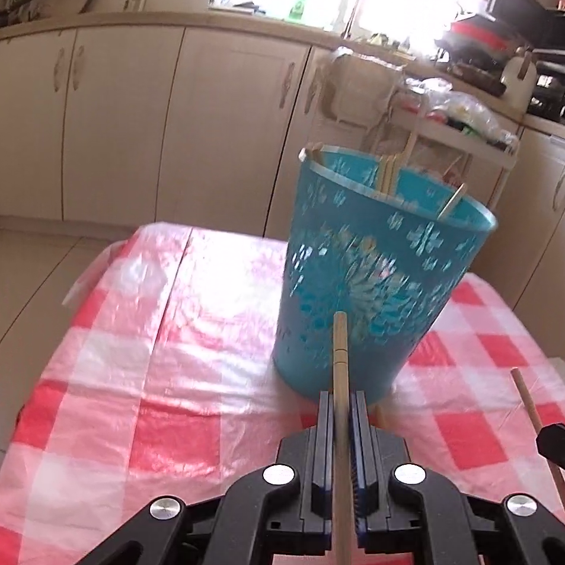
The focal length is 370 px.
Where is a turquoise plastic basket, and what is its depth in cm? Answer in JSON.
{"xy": [373, 280], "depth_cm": 19.6}
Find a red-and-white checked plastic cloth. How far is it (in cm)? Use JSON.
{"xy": [148, 374], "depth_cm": 23.1}
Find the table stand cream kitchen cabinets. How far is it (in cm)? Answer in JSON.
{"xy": [119, 121], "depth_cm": 85.5}
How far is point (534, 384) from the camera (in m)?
0.351
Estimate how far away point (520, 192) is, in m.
1.041
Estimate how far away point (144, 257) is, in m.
0.340
